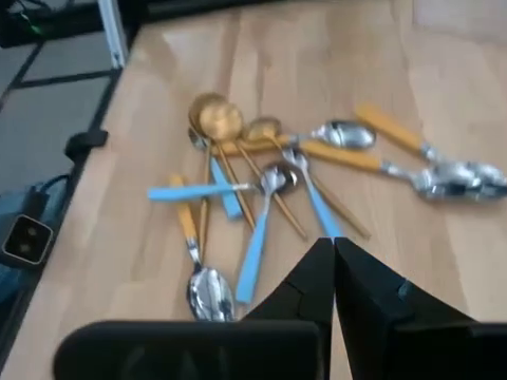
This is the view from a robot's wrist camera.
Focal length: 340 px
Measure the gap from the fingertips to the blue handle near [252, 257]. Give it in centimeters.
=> Roughly 21.9 centimeters
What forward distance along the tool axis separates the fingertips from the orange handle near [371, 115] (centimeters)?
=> Roughly 30.2 centimeters
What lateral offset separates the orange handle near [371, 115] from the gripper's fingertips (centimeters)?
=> 7.1 centimeters to the right
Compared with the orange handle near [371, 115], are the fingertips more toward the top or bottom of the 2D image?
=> Bottom
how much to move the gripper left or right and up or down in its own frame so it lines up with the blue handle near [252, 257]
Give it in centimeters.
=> 5.4 centimeters to the left / 11.3 centimeters down
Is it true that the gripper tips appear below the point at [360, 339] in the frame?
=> No
